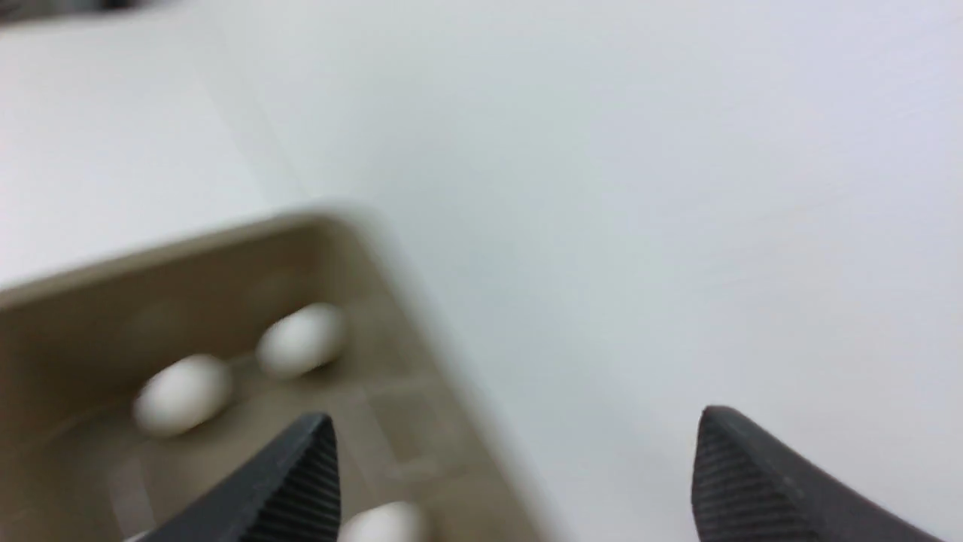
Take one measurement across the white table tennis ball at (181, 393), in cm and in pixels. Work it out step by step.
Physical span ~ 4.4 cm
Opposite edges: (167, 368), (199, 423)
Span in pixels = sqrt((199 - 167)**2 + (423 - 368)**2) = 64 px
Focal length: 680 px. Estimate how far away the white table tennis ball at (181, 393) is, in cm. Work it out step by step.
Depth = focal length * physical span / span in pixels = 680 * 4.4 / 64 = 46.8 cm
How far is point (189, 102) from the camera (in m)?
0.718
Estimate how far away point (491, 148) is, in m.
0.475
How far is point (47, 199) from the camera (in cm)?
57.8
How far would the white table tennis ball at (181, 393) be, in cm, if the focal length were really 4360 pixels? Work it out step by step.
Depth = focal length * physical span / span in pixels = 4360 * 4.4 / 64 = 299.8 cm
